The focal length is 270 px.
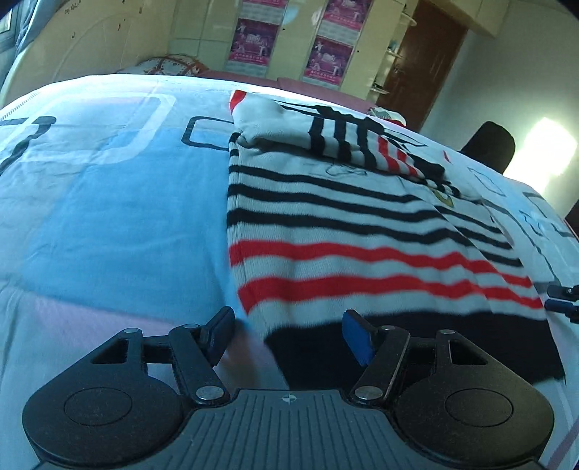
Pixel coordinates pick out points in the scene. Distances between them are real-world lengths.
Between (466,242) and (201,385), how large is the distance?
339 millimetres

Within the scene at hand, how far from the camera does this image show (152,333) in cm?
13.4

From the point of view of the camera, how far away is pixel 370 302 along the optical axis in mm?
192

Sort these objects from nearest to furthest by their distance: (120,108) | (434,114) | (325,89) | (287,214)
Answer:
(287,214) → (120,108) → (325,89) → (434,114)

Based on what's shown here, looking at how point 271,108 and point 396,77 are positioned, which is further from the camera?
point 396,77

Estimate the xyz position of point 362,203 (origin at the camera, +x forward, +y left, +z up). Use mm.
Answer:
(288, -81, 56)

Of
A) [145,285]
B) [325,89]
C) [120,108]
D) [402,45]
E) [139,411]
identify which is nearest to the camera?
[139,411]

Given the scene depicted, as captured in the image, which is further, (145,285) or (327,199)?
(327,199)

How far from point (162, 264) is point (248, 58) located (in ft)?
8.711

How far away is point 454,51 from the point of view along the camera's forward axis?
241.9 cm

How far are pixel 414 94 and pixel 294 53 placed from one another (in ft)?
6.343

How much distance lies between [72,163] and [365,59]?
2.961m

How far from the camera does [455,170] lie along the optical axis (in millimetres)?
495

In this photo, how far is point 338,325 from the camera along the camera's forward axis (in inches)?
6.73

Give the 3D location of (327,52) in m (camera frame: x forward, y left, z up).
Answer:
(2.114, -0.378, 1.986)

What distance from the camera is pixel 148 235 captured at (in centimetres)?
18.1

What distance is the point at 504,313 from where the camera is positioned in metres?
0.230

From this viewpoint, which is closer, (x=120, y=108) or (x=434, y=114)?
(x=120, y=108)

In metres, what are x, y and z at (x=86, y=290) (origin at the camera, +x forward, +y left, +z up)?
(0.134, 0.128, -0.023)

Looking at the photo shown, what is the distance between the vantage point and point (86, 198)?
18.4 centimetres

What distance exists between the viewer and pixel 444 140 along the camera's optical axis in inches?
122.89

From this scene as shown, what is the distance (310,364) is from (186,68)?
5.804 feet

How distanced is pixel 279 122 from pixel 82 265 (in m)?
0.304
